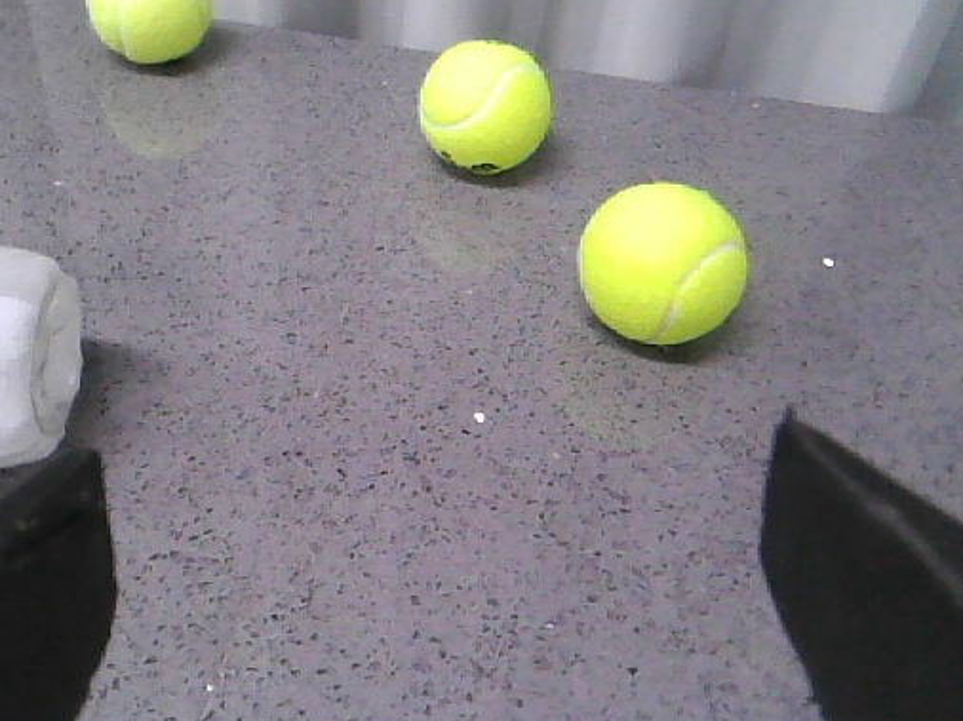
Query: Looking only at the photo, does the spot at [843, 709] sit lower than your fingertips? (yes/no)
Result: Yes.
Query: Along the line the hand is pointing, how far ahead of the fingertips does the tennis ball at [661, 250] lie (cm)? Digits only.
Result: 23.8
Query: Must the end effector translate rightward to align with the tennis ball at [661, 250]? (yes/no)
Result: Yes.
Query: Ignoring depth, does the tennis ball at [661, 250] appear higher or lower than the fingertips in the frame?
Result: Higher.
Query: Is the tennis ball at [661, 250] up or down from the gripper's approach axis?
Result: down
